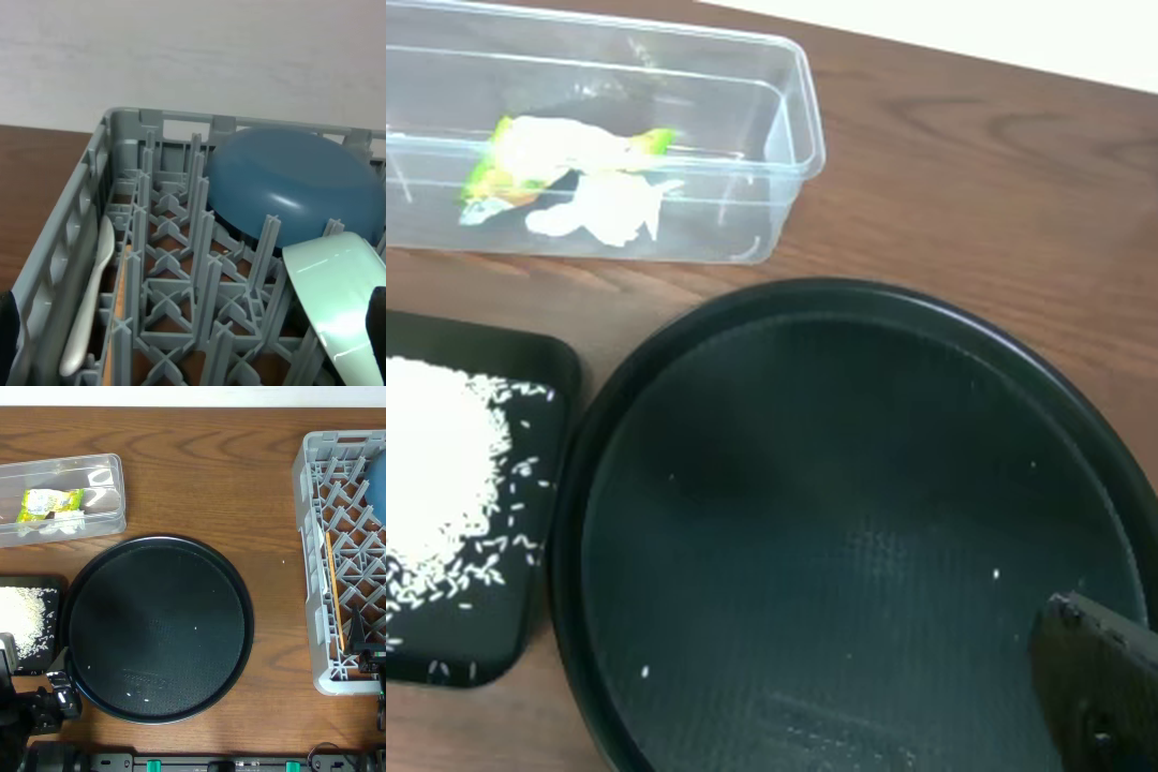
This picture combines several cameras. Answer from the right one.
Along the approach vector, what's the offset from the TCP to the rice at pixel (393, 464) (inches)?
10.0 inches from the fingertips.
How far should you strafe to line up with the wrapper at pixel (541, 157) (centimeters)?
Approximately 9.4 centimeters to the left.
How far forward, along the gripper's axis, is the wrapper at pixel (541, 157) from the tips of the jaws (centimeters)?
33.7 centimeters from the fingertips.
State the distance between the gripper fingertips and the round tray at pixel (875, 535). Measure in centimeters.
32.9 centimeters from the fingertips.
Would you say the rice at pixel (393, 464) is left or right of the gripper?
Confirmed: left.
